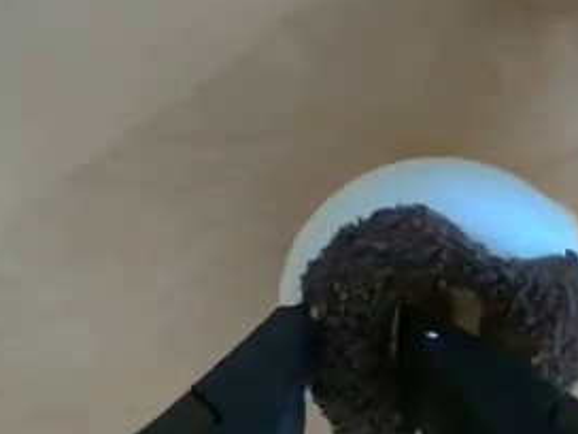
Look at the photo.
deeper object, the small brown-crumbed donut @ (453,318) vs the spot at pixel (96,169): The spot at pixel (96,169)
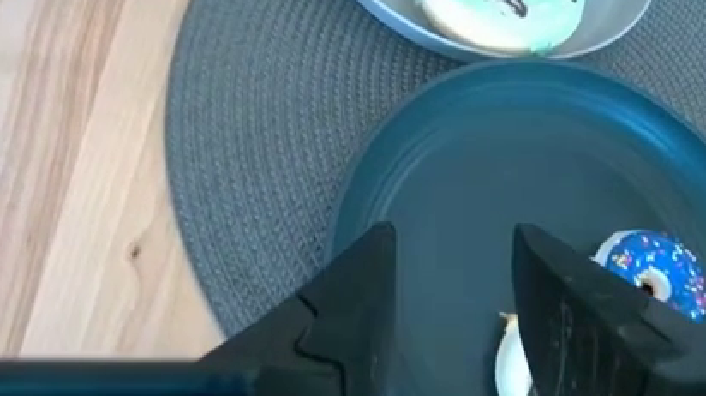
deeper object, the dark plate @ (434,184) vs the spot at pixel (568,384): The dark plate @ (434,184)
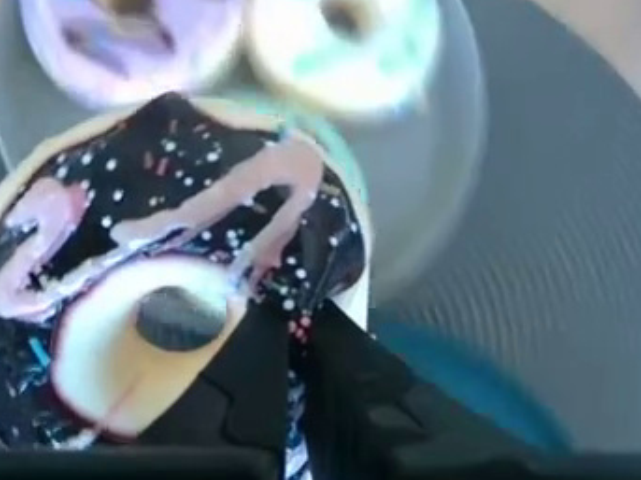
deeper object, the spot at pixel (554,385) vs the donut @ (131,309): The spot at pixel (554,385)
